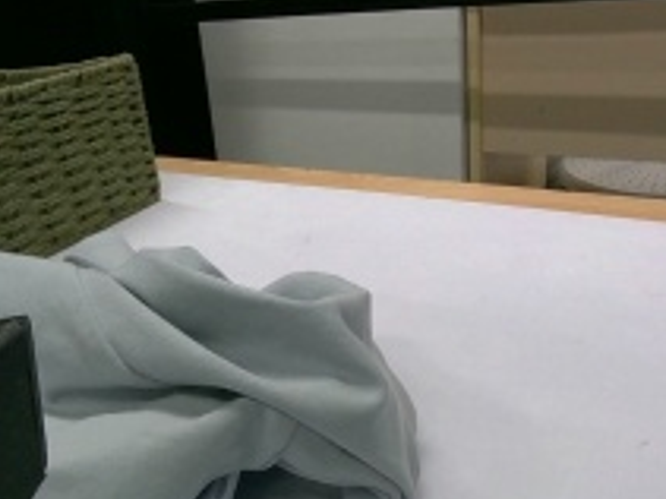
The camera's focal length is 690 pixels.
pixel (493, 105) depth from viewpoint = 62 inches.
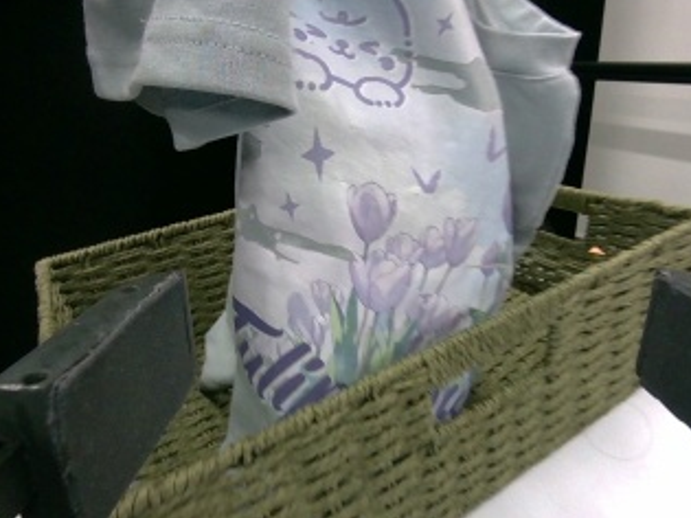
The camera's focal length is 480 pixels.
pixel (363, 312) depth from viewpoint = 8 inches.
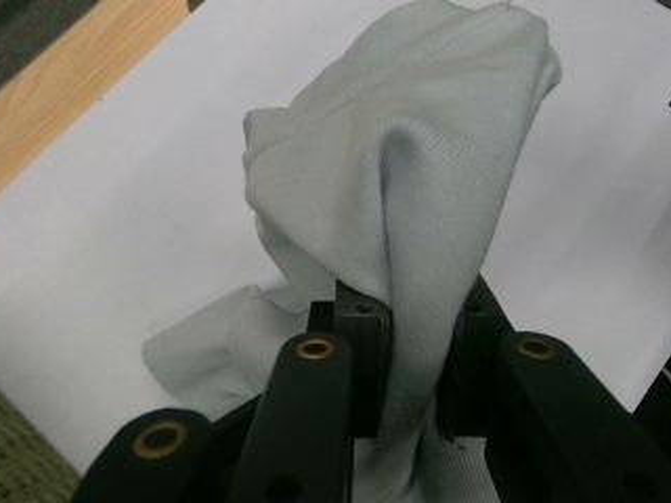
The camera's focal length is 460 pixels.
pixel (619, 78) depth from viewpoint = 15 inches.
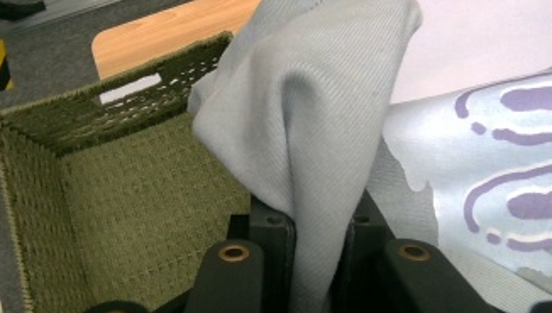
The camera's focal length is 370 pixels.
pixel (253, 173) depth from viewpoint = 4 inches.
